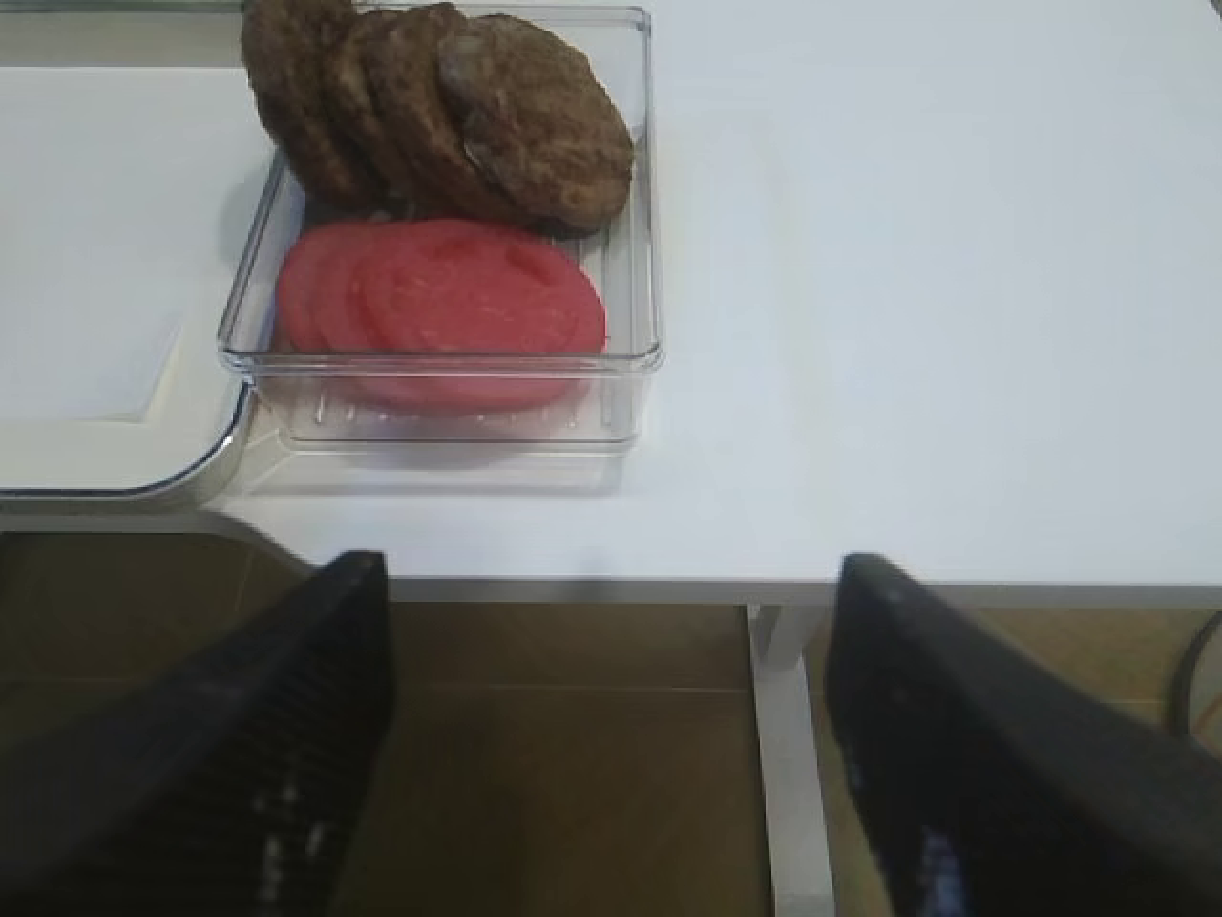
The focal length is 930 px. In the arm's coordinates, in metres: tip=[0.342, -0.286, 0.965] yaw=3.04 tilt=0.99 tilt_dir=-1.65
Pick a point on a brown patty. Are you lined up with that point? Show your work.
Brown patty: at (545, 128)
Spot straight below the gripper: (630, 855)
Offset right in the picture ≈ -0.029 m
Offset up in the picture ≈ 0.245 m
Picture right, in the arm's axes = (cos(yaw), sin(yaw)) = (cos(3.04), sin(3.04)) = (-0.995, 0.101)
Picture up, in the arm's axes = (-sin(yaw), cos(yaw)) = (-0.101, -0.995)
Move = offset right * picture right + offset up * picture up = -0.029 * (-0.995, 0.101) + 0.245 * (-0.101, -0.995) = (0.004, -0.247) m
Target = tip + move = (0.342, -0.286) + (0.004, -0.247) = (0.346, -0.533) m
Distance to move = sqrt(0.004^2 + (-0.247)^2) = 0.247 m
Lined up (within 0.02 m)? 0.247 >= 0.02, so no
